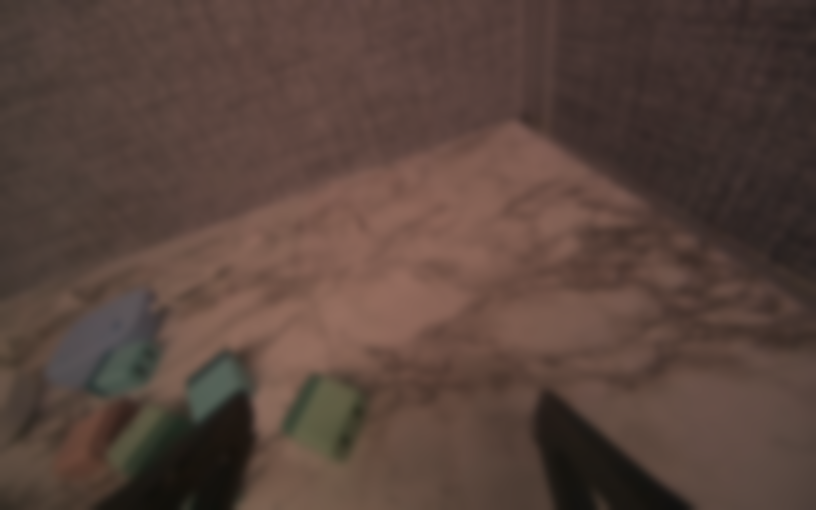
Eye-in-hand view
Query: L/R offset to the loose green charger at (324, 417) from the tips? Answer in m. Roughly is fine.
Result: Just about 0.05 meters to the left.
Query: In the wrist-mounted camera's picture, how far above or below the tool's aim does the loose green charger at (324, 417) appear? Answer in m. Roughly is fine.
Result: You need 0.10 meters down.
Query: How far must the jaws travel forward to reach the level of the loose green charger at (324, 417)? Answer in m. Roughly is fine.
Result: 0.06 meters from the fingertips.
